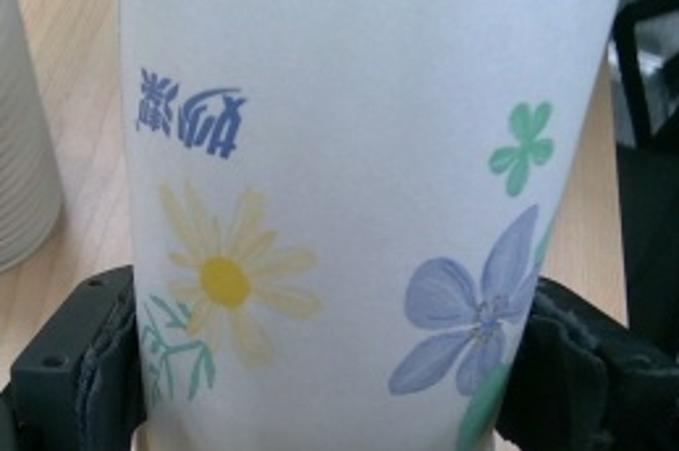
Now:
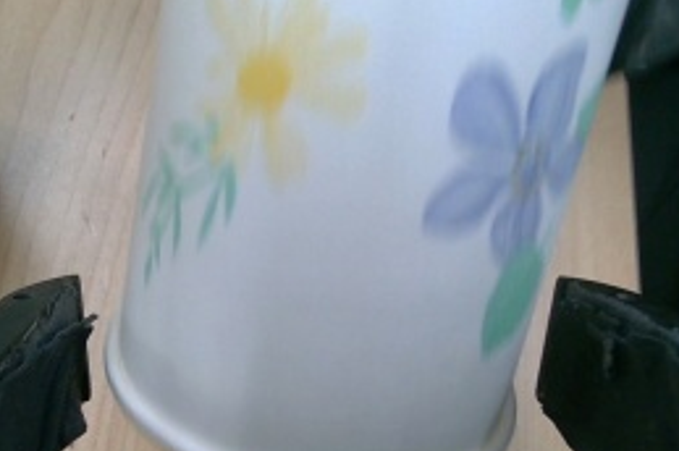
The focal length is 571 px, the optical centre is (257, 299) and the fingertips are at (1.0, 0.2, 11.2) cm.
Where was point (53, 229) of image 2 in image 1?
[115, 247]
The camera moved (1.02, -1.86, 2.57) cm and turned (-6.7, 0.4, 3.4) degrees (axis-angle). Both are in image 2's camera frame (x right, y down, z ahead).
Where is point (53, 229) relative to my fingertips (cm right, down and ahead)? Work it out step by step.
In image 1: (115, 247)
Lens distortion: small
Without the rotation = (115, 247) rotated by (6.7, -0.4, -3.4) degrees = (103, 187)
Shift in x = 103 − 53 = 50 px
Pixels from centre = 103 − 257 = -154 px
Depth = (focal length × move right − pixels from centre × move ahead) / shift = (571 × 1.02 − (-154) × 2.57) / 50 = (582.42 − (-395.78)) / 50 = 978.2 / 50 = 19.6 cm
Right of the camera = (x − centre x) × depth / focal length = (53 − 257) × 19.6 / 571 = -7.0 cm
Down from the camera = (y − centre y) × depth / focal length = (229 − 299) × 19.6 / 571 = -2.4 cm
From the fingertips = (right, down, depth) − fingertips = (-7.0, -2.4, 19.6) − (1.0, 0.2, 11.2) = (-8.0, -2.6, 8.4) cm
Between the fingers? no
